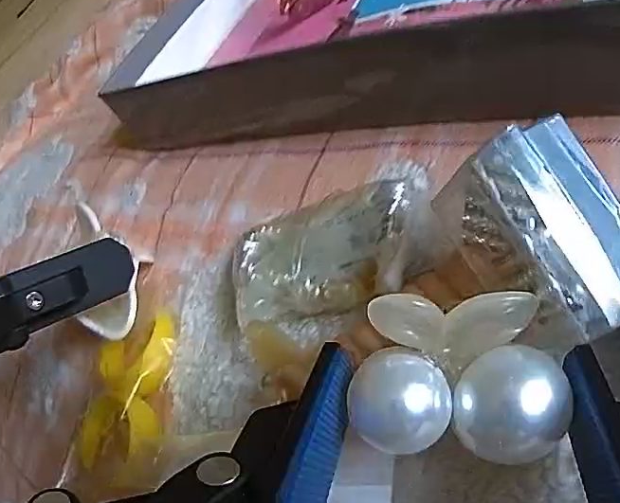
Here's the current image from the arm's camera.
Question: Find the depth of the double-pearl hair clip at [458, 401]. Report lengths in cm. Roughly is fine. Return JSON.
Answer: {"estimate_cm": 10}

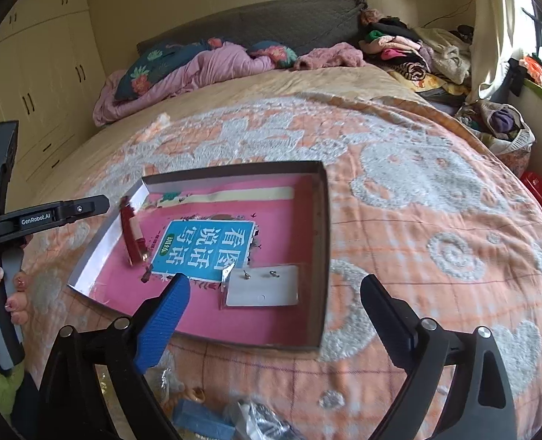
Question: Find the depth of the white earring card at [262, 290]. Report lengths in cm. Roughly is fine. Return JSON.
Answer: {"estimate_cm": 19}

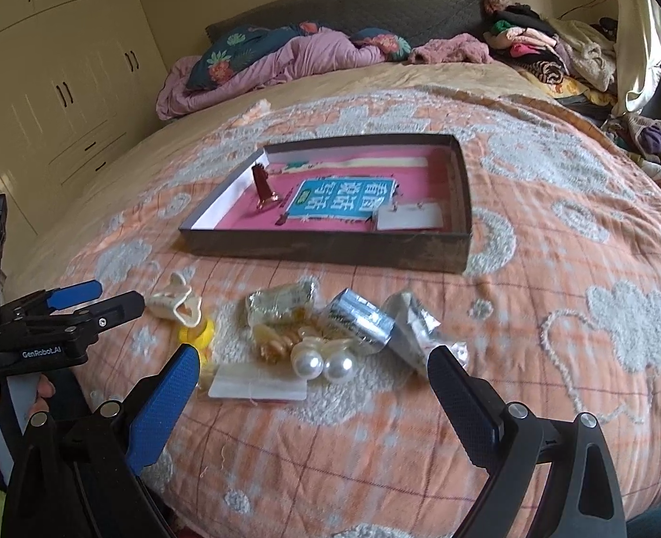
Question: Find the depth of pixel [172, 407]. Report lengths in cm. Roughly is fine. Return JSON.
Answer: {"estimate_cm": 8}

